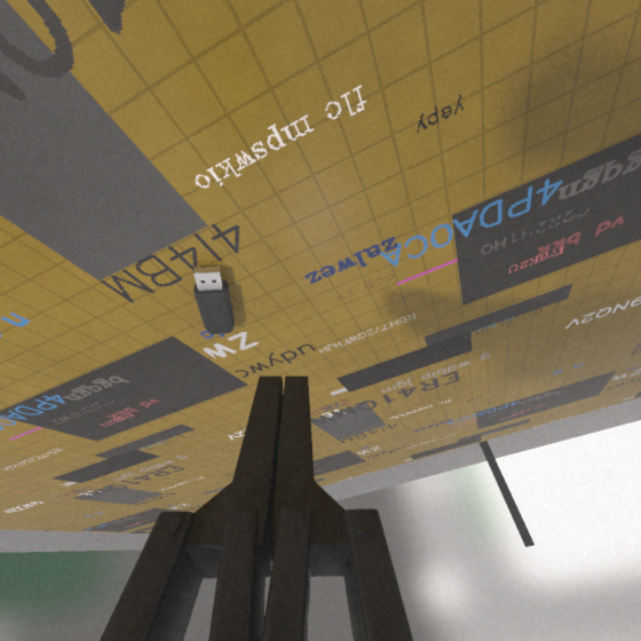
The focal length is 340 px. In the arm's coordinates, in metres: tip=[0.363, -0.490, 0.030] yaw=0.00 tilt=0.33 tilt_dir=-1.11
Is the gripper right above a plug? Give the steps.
Plug: pixel (213, 300)
Where the gripper would land: (268, 247)
Offset right in the picture ≈ -0.031 m
Offset up in the picture ≈ -0.023 m
Picture right, in the arm's axes = (cos(yaw), sin(yaw)) = (cos(0.00), sin(0.00)) = (1.000, 0.000)
Picture up, in the arm's axes = (-sin(yaw), cos(yaw)) = (0.000, 1.000)
Move = offset right * picture right + offset up * picture up = -0.031 * (1.000, 0.000) + (-0.023) * (0.000, 1.000) = (-0.031, -0.023) m
New position = tip + move = (0.363, -0.490) + (-0.031, -0.023) = (0.332, -0.513) m
Length of the move = sqrt((-0.031)^2 + (-0.023)^2) = 0.039 m
Lined up (within 0.02 m)? 0.039 >= 0.02, so no
